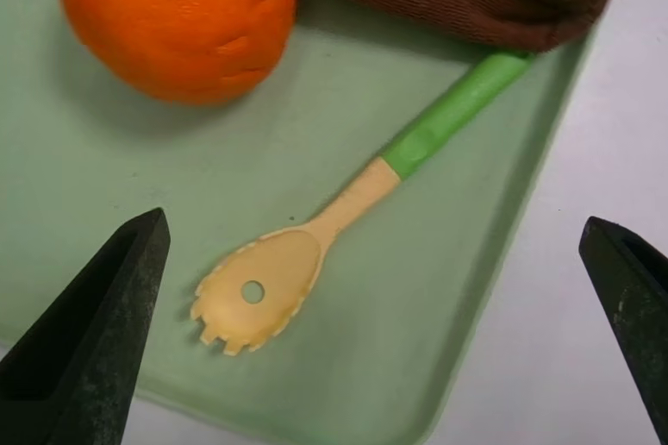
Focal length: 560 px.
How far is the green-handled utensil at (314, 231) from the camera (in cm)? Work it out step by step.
True size ≈ 16.5 cm
Opposite edges: (204, 342), (492, 54)
Size in the image = √((492 - 204)² + (342 - 54)²) = 407 px
Distance = focal length × true size / size in the image = 560 × 16.5 / 407 = 22.7 cm
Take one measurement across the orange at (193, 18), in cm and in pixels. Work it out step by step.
True size ≈ 7.0 cm
Opposite edges: (68, 18), (293, 18)
Size in the image = 293 - 68 = 225 px
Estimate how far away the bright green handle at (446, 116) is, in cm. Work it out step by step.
True size ≈ 6.7 cm
Opposite edges: (391, 167), (515, 53)
Size in the image = √((515 - 391)² + (167 - 53)²) = 168 px
Distance = focal length × true size / size in the image = 560 × 6.7 / 168 = 22.3 cm
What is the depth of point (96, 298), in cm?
9.2
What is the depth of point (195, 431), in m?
0.241
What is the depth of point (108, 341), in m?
0.087
